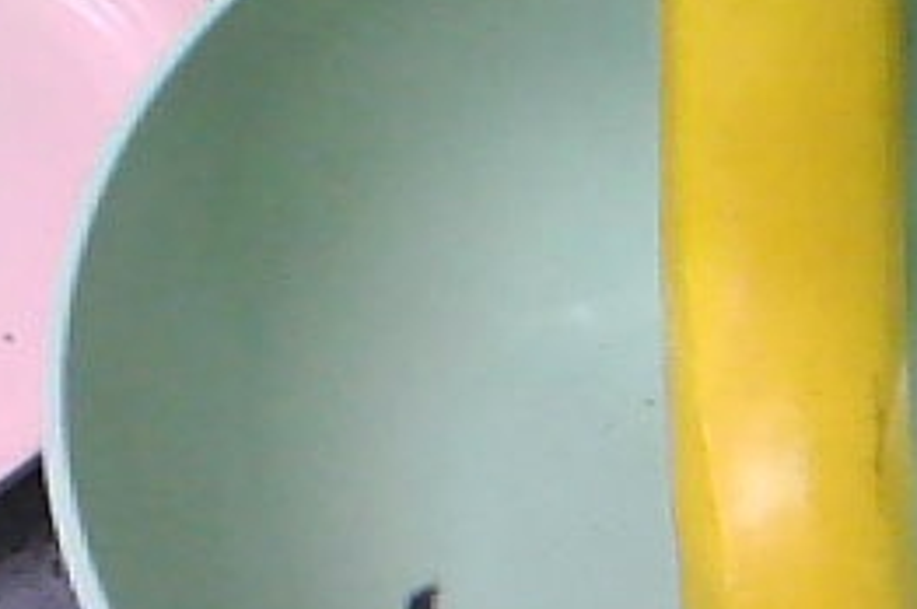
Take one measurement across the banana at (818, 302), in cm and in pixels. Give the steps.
Real span: about 3.8 cm
Edge pixels: (668, 308), (905, 300)
Apparent span = sqrt((905 - 668)^2 + (308 - 300)^2) = 237 px
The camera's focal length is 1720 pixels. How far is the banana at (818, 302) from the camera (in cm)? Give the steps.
Depth = focal length * real span / apparent span = 1720 * 3.8 / 237 = 27.6 cm
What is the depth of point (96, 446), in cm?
25.0
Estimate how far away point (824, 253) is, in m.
0.274
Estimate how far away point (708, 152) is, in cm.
27.6
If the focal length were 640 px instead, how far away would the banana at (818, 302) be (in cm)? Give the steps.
Depth = focal length * real span / apparent span = 640 * 3.8 / 237 = 10.3 cm
